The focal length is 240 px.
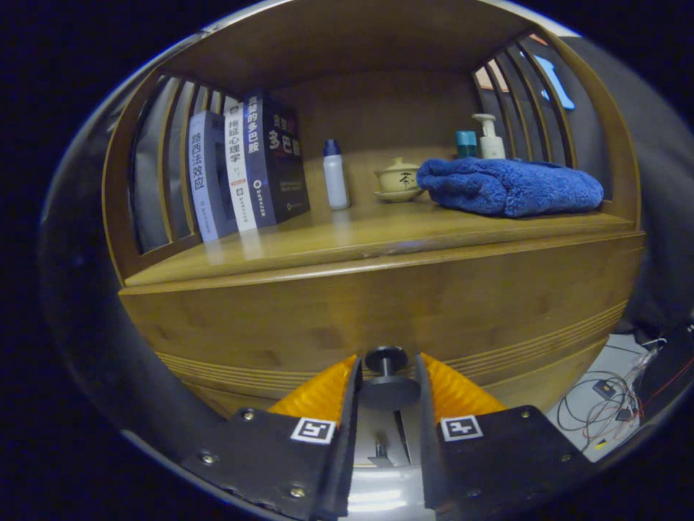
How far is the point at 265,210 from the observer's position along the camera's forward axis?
0.325 meters

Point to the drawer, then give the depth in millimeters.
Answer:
[371,307], 127 millimeters

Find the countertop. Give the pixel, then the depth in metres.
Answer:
(327, 242), 0.155 metres

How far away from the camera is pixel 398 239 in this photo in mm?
134

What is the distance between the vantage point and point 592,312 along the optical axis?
4.42 inches

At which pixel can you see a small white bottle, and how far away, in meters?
[335, 176], 0.350 meters

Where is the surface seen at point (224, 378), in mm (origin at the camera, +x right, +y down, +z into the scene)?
(-116, 115, 166)

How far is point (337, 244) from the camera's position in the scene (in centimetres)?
14.6

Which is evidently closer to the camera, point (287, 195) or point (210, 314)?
point (210, 314)

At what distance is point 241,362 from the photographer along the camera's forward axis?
0.155m

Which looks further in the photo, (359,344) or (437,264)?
(359,344)

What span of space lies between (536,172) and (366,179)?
345mm

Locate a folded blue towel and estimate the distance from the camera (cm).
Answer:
(512, 186), 13.1 cm

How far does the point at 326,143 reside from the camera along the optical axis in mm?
346

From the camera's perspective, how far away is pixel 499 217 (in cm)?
15.5

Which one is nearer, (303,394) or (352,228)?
(303,394)

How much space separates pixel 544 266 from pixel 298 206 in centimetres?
38.5

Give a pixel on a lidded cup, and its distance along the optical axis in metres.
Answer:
[398,179], 0.324 metres

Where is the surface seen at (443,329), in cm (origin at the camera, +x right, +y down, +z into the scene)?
(5.7, 4.8, 12.8)

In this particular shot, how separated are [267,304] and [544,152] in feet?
1.281

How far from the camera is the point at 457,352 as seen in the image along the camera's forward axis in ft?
0.435

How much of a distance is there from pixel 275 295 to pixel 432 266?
0.291ft
